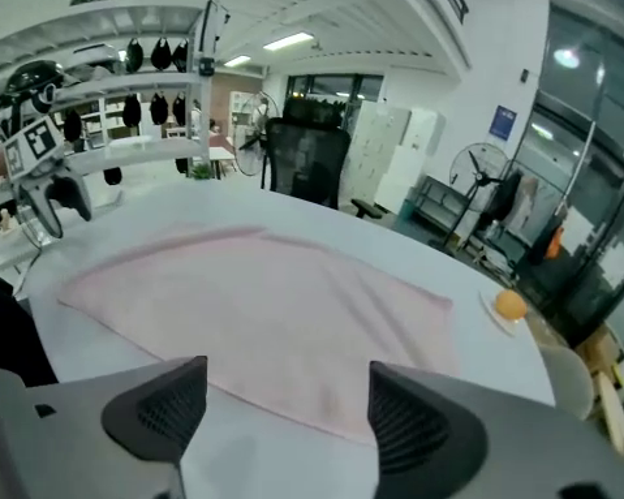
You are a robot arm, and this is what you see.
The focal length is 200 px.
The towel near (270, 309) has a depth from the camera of 0.26 metres.
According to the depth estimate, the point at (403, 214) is 2.91 metres from the camera.
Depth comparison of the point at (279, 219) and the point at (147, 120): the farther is the point at (147, 120).
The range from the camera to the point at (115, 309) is 0.19 metres.
